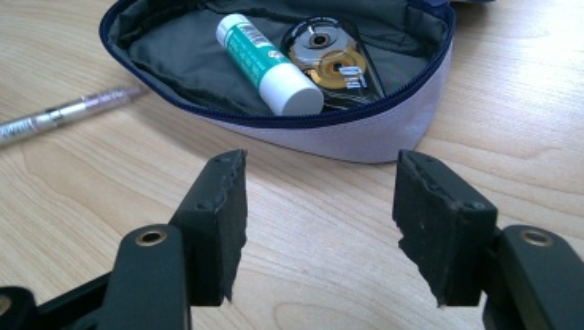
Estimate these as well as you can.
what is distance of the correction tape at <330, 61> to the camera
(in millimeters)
Approximately 196 mm

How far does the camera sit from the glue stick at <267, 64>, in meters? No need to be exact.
Approximately 0.18 m

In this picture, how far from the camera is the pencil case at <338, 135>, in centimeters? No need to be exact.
Approximately 16 cm

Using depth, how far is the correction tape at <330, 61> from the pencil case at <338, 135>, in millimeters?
Approximately 60 mm

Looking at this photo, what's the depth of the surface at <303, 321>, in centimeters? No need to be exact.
Approximately 14 cm

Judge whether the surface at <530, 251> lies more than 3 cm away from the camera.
Yes

